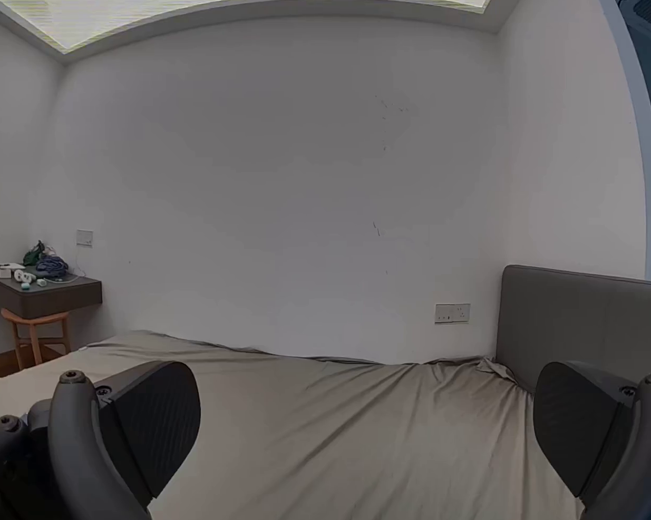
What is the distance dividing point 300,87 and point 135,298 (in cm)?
147.7

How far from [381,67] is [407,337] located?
54.38 inches

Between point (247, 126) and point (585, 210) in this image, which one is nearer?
point (585, 210)

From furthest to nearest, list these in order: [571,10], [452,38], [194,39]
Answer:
[194,39] > [452,38] > [571,10]

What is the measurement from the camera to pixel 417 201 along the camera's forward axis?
4.390ft

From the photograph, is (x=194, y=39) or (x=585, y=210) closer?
(x=585, y=210)

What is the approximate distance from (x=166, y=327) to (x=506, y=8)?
8.344 feet

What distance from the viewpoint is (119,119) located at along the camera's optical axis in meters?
1.48

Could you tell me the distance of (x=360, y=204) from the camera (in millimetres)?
1366

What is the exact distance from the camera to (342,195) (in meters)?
1.37

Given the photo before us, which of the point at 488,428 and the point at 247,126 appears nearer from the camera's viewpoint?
the point at 488,428

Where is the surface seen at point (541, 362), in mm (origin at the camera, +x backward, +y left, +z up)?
(-889, -785, -415)

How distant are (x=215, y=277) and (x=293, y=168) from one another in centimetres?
66.7

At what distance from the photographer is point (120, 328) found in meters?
1.56

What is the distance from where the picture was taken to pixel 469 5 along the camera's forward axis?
1.09 meters

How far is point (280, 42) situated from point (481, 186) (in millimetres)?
1332

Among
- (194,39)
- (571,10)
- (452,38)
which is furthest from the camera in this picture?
(194,39)

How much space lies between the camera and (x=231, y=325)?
1.47 meters

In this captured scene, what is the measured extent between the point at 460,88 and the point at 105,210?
7.087 ft

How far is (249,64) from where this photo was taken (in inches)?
54.21

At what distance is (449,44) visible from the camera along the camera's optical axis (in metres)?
1.25

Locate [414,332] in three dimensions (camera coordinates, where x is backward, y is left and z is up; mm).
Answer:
(-1382, -420, -357)

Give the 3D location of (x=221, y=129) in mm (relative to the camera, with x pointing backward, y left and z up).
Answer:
(-1413, 562, 660)
